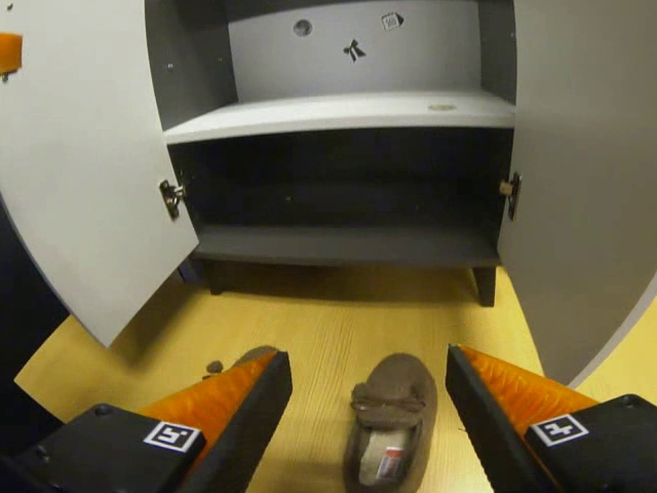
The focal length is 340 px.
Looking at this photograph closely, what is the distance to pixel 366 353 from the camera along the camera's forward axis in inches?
17.75

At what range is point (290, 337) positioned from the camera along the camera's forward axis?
19.57 inches

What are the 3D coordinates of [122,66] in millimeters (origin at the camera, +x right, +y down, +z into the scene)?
(-270, -243, 294)

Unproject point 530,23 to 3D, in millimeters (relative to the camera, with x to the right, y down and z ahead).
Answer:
(194, -244, 203)

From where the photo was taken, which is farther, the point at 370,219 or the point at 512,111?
the point at 370,219

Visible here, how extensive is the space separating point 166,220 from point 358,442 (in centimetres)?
41.4

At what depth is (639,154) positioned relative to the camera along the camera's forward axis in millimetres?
119

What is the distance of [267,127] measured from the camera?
14.50 inches

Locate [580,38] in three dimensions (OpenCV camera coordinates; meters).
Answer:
(0.181, -0.166, 0.137)

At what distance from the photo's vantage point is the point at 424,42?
48.1 cm

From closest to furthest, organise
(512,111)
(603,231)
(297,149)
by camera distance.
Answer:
(603,231), (512,111), (297,149)

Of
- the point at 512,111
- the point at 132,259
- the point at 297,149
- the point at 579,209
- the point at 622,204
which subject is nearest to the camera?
the point at 622,204

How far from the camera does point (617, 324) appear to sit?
5.90 inches

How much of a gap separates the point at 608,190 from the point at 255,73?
0.661 metres

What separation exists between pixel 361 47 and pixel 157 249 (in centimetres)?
53.4

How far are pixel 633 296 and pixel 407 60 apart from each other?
1.902 feet

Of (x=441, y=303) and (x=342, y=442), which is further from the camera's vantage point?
(x=441, y=303)

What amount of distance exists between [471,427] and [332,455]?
301 millimetres

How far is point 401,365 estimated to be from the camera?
36.5 cm

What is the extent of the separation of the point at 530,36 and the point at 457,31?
0.319 meters

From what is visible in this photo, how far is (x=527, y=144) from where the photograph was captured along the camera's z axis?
0.944ft

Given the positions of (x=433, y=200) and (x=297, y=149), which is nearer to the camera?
(x=433, y=200)

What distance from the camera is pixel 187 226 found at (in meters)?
0.494
